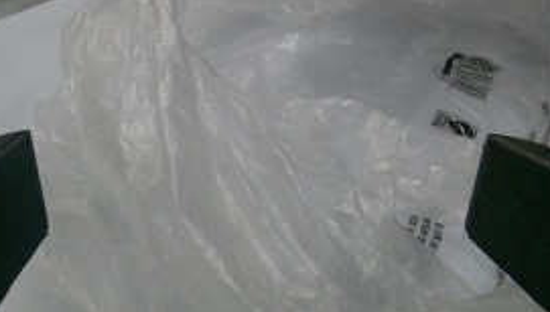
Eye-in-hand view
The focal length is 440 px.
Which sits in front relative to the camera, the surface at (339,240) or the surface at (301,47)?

The surface at (339,240)

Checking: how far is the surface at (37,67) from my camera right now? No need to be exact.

Roughly 221 mm

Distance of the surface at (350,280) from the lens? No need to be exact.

Roughly 163 mm

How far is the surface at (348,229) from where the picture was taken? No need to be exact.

Roughly 177 mm

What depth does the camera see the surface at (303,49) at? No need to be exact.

Roughly 263 mm

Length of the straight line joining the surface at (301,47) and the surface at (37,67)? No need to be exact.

Roughly 148 mm

